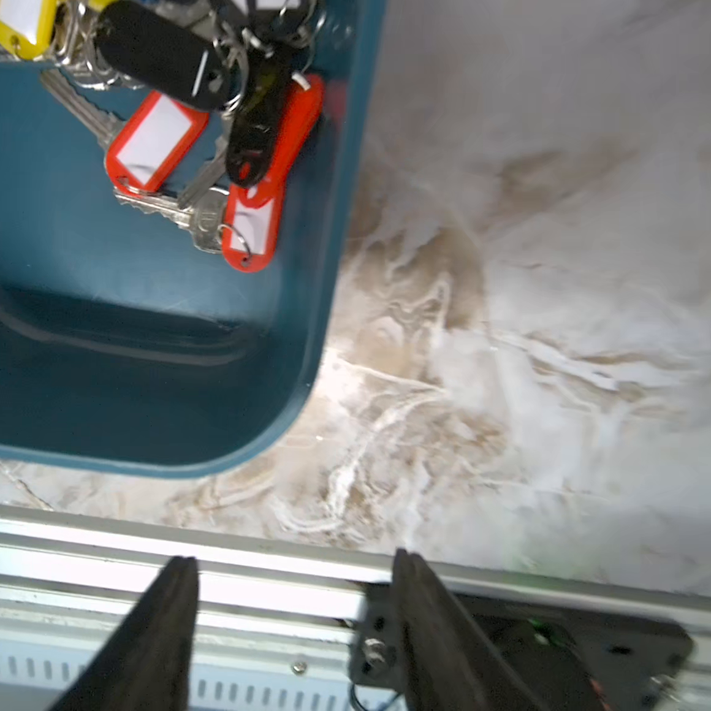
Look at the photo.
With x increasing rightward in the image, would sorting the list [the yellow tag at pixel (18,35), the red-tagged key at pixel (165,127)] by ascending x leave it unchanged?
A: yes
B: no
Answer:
A
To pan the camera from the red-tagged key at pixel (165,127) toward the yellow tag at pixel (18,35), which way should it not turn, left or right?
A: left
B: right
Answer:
B
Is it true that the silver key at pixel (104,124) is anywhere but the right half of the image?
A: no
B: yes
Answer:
B
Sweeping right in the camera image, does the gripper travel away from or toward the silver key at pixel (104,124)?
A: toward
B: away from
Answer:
B
